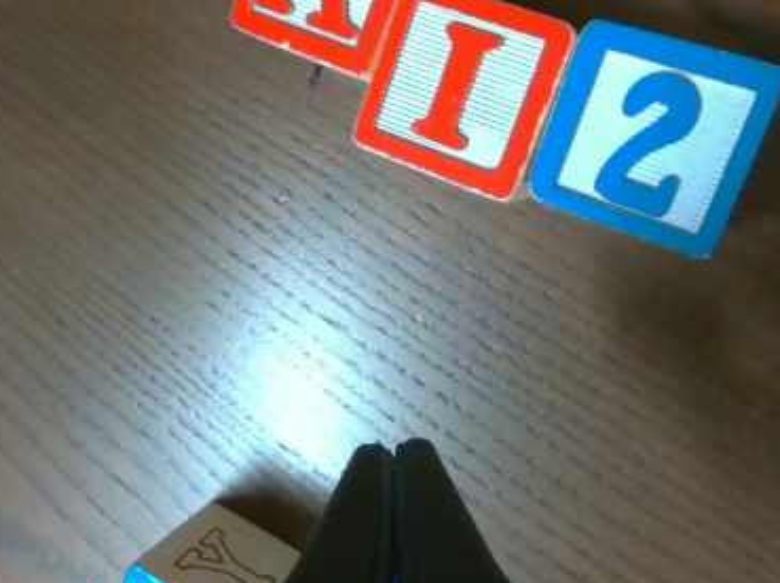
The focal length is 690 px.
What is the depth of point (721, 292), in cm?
12.9
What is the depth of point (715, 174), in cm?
10.0
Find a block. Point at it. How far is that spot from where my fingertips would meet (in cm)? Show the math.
Where the fingertips would meet: at (383, 493), depth ≈ 9.5 cm
Block: at (666, 104), depth ≈ 10.1 cm
Forward = object depth - fingertip depth = 10.1 - 9.5 = 0.6 cm
Right of the fingertips ≈ 4.2 cm
Down from the fingertips ≈ -5.5 cm
Total distance = √(forward² + right² + down²) = √(0.6² + 4.2² + (-5.5)²) = 6.9 cm
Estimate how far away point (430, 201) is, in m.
0.15
